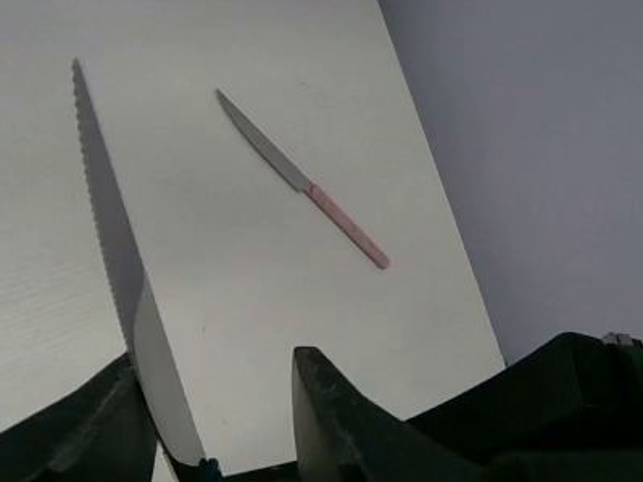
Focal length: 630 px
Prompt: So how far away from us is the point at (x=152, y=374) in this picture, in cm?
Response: 12 centimetres

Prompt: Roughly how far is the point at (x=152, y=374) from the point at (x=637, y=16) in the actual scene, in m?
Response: 0.66 metres

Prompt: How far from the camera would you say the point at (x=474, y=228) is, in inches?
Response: 31 inches

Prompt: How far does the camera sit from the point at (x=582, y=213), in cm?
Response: 71 centimetres

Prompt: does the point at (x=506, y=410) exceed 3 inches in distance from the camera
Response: yes

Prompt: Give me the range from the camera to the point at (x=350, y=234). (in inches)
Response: 23 inches

